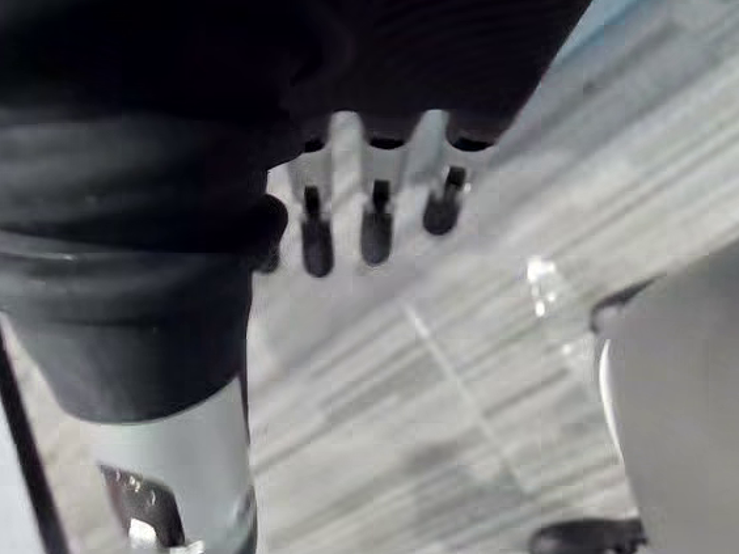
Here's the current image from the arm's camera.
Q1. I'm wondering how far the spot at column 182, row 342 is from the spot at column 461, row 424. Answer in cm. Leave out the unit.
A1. 55.8

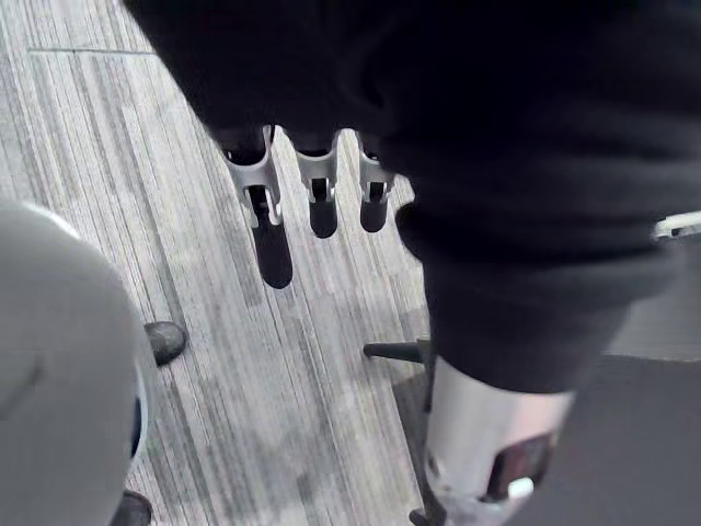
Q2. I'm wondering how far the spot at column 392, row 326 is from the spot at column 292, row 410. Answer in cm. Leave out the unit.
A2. 26.7

